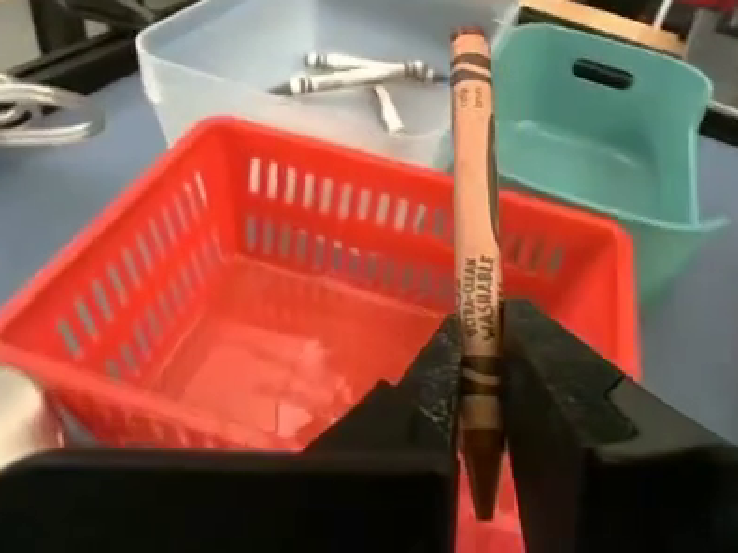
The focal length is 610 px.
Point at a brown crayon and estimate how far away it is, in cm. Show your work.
Position in the image: (475, 187)
Edges: (472, 30), (482, 518)
Apparent span = √((482 - 472)² + (518 - 30)²) = 488 px
Physical span ≈ 8.4 cm
Distance from the camera = focal length × physical span / apparent span = 610 × 8.4 / 488 = 10.5 cm
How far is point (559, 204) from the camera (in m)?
0.21
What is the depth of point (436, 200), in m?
0.21
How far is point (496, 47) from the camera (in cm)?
28.4
